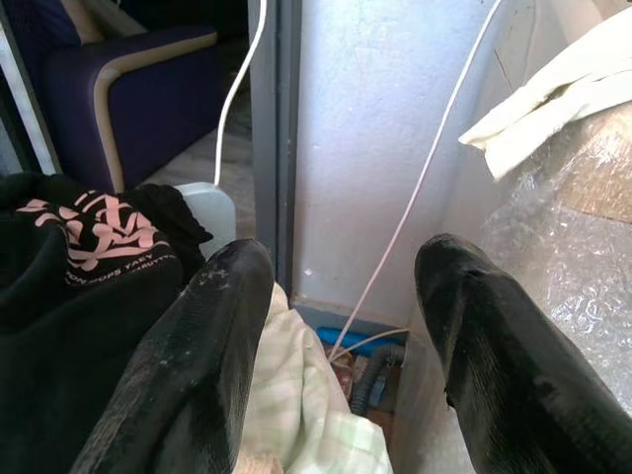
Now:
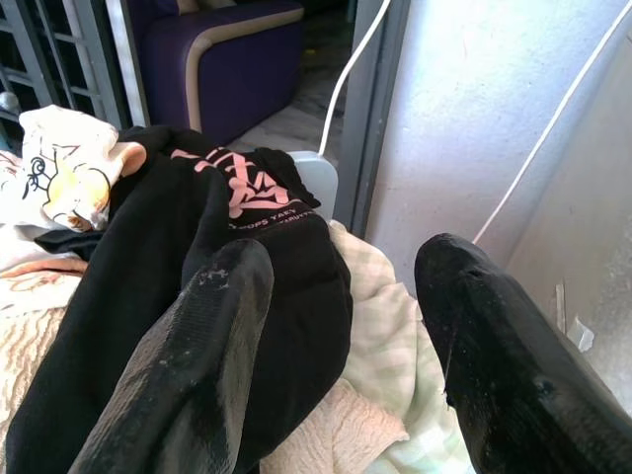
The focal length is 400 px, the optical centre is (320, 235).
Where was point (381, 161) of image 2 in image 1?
[297, 180]
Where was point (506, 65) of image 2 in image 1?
[399, 79]
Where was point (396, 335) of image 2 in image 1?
[282, 367]
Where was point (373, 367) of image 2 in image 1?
[256, 407]
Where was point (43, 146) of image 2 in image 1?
out of view
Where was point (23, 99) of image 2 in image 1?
out of view
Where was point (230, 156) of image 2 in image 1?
[102, 199]
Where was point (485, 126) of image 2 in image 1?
[389, 138]
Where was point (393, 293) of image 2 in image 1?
[283, 322]
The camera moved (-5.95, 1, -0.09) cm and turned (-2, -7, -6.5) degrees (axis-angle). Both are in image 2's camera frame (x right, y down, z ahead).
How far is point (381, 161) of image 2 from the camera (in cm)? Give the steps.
Match in image 1: (297, 180)
Lens distortion: small
Without the rotation = (297, 180) rotated by (2, 7, 6.5) degrees = (353, 166)
Disparity in x = 353 - 381 = -28 px
Pixels from centre = 353 - 320 = 33 px
Depth = (focal length * move right - pixels from centre * move ahead) / disparity = (400 * (-5.95) - 33 * (-0.09)) / (-28) = (-2380 - (-2.97)) / (-28) = -2377.03 / (-28) = 84.9 cm
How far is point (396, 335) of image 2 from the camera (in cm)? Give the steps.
Match in image 1: (282, 367)
Lens distortion: small
Without the rotation = (282, 367) rotated by (2, 7, 6.5) degrees = (317, 349)
Disparity in x = 317 - 396 = -79 px
Pixels from centre = 317 - 320 = -3 px
Depth = (focal length * move right - pixels from centre * move ahead) / disparity = (400 * (-5.95) - (-3) * (-0.09)) / (-79) = (-2380 - 0.27) / (-79) = -2380.27 / (-79) = 30.1 cm
